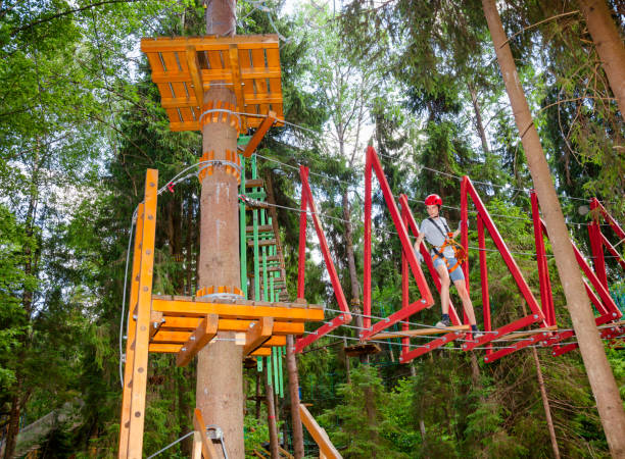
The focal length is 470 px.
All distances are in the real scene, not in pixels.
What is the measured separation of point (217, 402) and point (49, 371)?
34.4 feet

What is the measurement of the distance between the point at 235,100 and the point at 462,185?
3.34 meters

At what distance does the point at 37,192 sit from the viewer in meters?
13.9

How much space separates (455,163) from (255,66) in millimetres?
10822

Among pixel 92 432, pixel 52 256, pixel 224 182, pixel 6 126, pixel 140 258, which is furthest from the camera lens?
pixel 52 256

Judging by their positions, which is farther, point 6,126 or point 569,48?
point 6,126

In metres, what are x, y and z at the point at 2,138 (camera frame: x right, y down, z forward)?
(-7.85, -2.32, 11.95)

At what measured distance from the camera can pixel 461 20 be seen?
7328 millimetres

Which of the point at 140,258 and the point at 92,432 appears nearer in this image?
the point at 140,258

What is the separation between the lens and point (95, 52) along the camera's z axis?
1197 centimetres

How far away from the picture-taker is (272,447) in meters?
12.8

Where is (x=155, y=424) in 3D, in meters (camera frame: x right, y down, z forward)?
(-3.66, 4.56, 11.00)

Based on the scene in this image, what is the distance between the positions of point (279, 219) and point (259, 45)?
9513 mm

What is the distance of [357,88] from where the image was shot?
18.3 meters

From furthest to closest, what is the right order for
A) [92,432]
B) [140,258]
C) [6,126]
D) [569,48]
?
[92,432]
[6,126]
[569,48]
[140,258]

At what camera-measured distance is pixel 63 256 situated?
54.0 ft

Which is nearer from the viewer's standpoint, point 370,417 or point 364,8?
point 364,8

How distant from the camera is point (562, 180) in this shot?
47.3ft

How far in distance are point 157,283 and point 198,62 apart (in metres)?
7.40

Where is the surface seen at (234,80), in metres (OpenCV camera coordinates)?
(-0.89, -1.71, 5.38)

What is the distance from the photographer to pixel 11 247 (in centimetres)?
1192

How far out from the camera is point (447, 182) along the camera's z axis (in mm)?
14109

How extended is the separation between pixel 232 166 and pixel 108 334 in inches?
316
